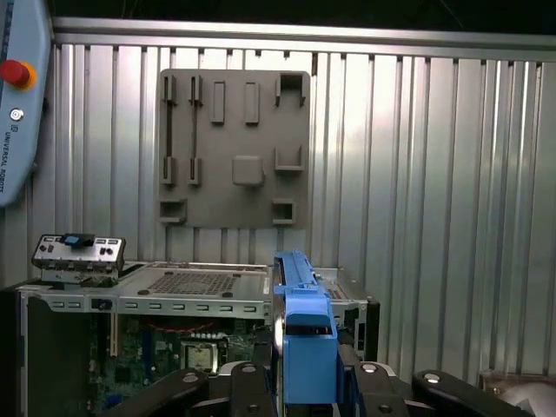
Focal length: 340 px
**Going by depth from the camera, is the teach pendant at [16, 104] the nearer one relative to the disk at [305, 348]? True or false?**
false

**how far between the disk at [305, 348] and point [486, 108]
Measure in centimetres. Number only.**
49.3

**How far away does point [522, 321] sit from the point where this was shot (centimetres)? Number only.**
49.4

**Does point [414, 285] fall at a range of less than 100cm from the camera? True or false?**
true

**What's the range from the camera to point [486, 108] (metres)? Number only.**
0.480

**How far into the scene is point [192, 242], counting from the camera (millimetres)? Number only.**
485

